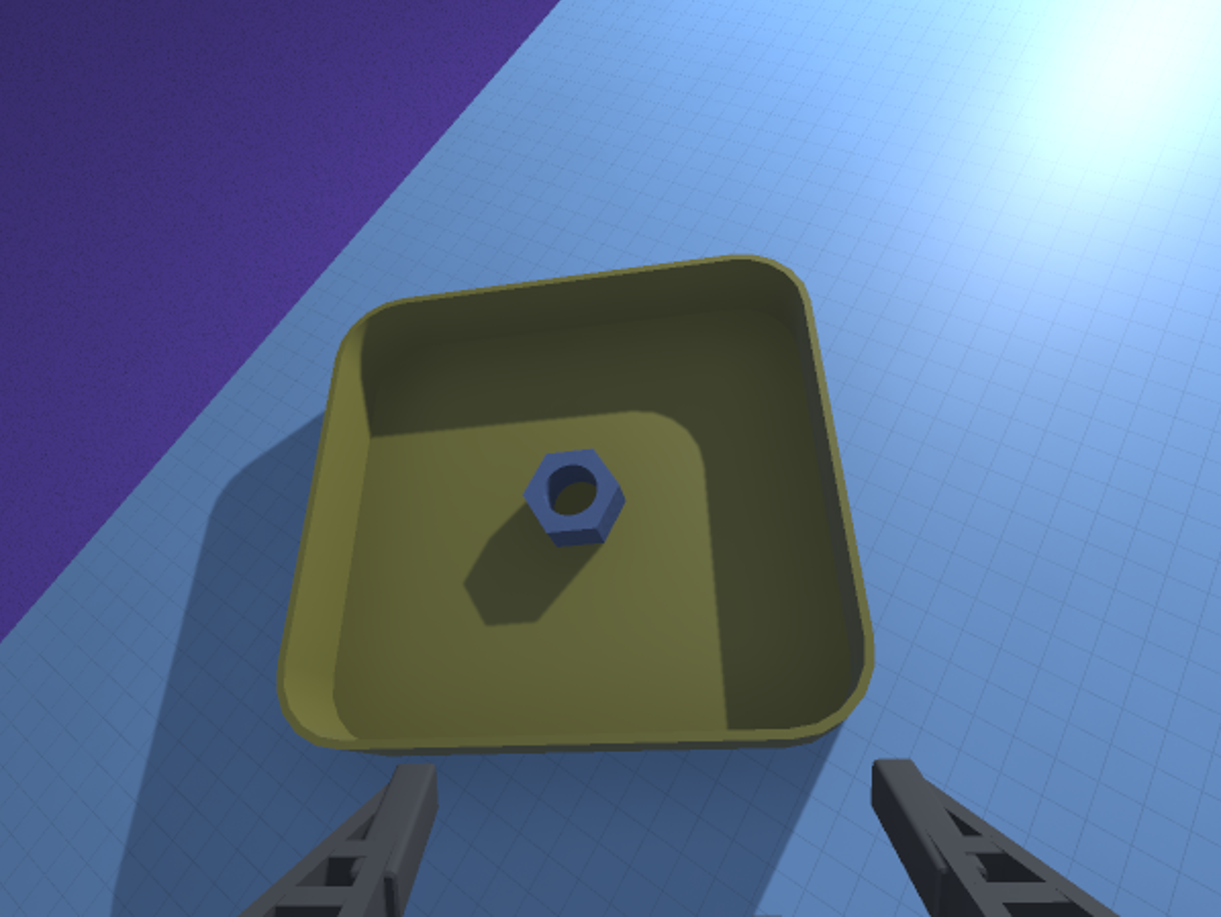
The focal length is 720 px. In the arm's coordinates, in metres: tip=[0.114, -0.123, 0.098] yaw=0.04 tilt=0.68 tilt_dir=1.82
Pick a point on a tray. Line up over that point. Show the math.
Tray: pixel (591, 625)
Going straight down, the gripper lands at: (704, 795)
Offset right in the picture ~ -0.043 m
Offset up in the picture ~ 0.066 m
Picture right, in the arm's axes = (cos(yaw), sin(yaw)) = (cos(0.04), sin(0.04)) = (0.999, 0.040)
Picture up, in the arm's axes = (-sin(yaw), cos(yaw)) = (-0.040, 0.999)
Move = offset right * picture right + offset up * picture up = -0.043 * (0.999, 0.040) + 0.066 * (-0.040, 0.999) = (-0.046, 0.064) m
Target = tip + move = (0.114, -0.123) + (-0.046, 0.064) = (0.068, -0.059) m
Distance to move = sqrt((-0.046)**2 + 0.064**2) = 0.079 m
Lined up before the move (within 0.02 m)? 0.079 >= 0.02, so no
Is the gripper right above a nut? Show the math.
Nut: pixel (564, 476)
Going straight down, the gripper lands at: (704, 795)
Offset right in the picture ~ -0.054 m
Offset up in the picture ~ 0.133 m
Picture right, in the arm's axes = (cos(yaw), sin(yaw)) = (cos(0.04), sin(0.04)) = (0.999, 0.040)
Picture up, in the arm's axes = (-sin(yaw), cos(yaw)) = (-0.040, 0.999)
Move = offset right * picture right + offset up * picture up = -0.054 * (0.999, 0.040) + 0.133 * (-0.040, 0.999) = (-0.059, 0.131) m
Target = tip + move = (0.114, -0.123) + (-0.059, 0.131) = (0.055, 0.008) m
Distance to move = sqrt((-0.059)**2 + 0.131**2) = 0.144 m
Lined up (within 0.02 m)? 0.144 >= 0.02, so no
